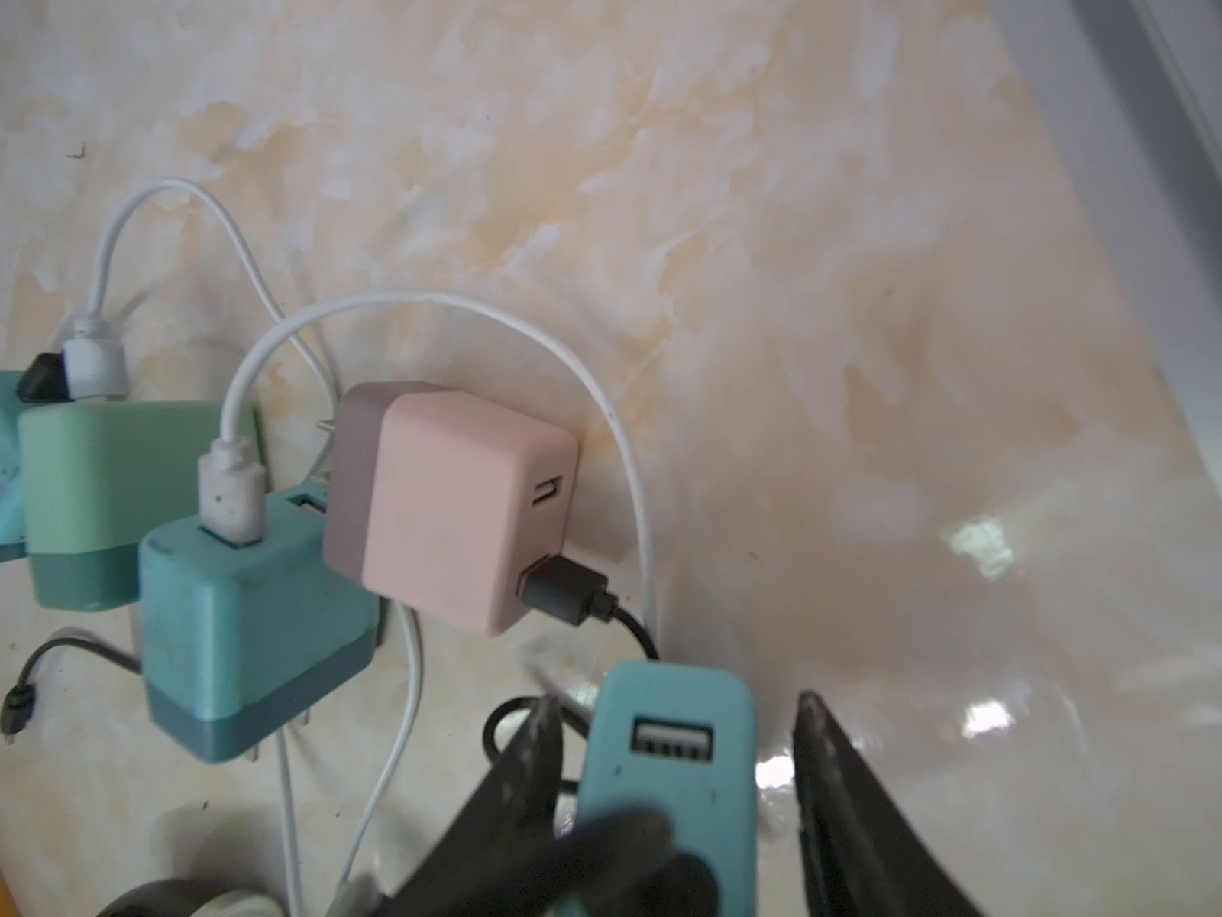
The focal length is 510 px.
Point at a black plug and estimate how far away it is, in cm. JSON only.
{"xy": [564, 587], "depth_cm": 10.6}
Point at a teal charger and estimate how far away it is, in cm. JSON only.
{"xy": [258, 628], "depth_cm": 10.7}
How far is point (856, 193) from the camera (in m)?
0.098
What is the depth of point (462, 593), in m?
0.103
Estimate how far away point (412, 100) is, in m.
0.126
